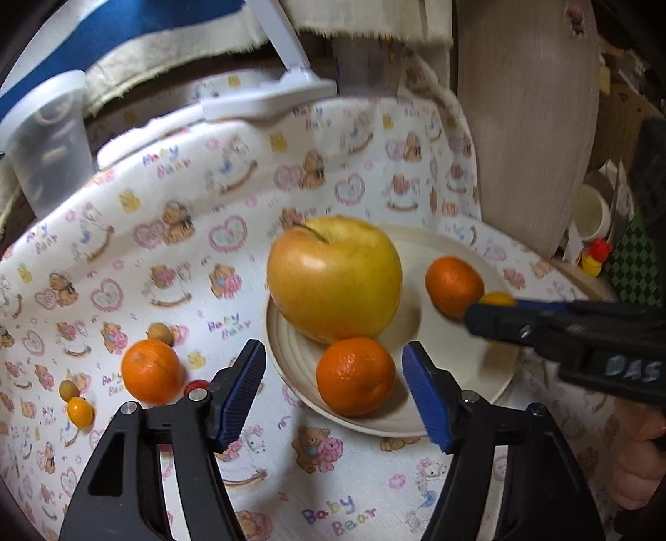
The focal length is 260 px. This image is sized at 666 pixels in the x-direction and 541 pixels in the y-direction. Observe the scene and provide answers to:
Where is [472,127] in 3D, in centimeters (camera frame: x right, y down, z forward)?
(19.1, -20.5, 26.5)

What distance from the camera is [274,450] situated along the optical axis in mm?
129

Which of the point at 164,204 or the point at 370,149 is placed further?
the point at 370,149

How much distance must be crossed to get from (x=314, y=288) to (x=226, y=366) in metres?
0.101

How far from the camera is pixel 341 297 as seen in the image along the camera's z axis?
0.134m

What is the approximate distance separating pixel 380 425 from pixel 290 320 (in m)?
0.082

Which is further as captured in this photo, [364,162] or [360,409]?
[364,162]

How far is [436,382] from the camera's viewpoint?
80 mm

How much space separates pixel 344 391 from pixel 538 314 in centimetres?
9.9

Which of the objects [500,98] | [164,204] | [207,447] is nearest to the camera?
[207,447]

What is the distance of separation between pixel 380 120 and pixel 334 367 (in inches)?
9.74

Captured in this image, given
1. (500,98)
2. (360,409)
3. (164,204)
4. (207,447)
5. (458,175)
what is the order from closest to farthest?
(207,447) → (360,409) → (164,204) → (500,98) → (458,175)

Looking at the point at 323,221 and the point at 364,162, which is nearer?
the point at 323,221

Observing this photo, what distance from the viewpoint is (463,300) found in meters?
0.164

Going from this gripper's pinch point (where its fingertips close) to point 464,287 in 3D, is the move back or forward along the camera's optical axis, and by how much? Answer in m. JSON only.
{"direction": "forward", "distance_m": 0.034}

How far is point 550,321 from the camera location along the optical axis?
0.245ft

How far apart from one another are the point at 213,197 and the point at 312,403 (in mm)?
169

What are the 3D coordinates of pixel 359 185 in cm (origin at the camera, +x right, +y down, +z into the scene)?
(2.9, -9.7, 25.8)

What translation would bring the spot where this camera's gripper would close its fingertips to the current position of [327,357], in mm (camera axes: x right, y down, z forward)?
(-2, 8, 1)

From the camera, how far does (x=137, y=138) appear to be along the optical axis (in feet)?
0.499

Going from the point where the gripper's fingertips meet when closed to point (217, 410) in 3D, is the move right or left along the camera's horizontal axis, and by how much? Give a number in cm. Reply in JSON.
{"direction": "left", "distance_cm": 3.6}

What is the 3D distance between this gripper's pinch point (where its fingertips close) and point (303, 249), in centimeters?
5.5

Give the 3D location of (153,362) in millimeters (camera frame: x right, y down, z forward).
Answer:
(-121, 58, 136)

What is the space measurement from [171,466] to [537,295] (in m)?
0.363

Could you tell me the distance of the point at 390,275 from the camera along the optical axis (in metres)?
0.145

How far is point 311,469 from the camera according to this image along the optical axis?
11.9cm

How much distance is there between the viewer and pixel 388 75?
22.1cm
